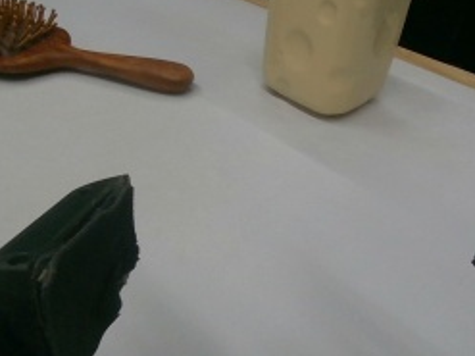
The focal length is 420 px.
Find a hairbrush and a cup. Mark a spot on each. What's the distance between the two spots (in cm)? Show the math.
Hairbrush: pixel (14, 37), depth ~ 30.6 cm
Cup: pixel (339, 25), depth ~ 27.2 cm
Offset across the image ~ 23.3 cm
Depth offset = 30.6 - 27.2 = 3.4 cm
Total distance = sqrt(offset across the image**2 + depth offset**2) = sqrt(23.3**2 + 3.4**2) = 23.5 cm
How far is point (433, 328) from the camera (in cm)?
18.4
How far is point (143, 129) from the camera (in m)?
0.280
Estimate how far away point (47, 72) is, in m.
0.327
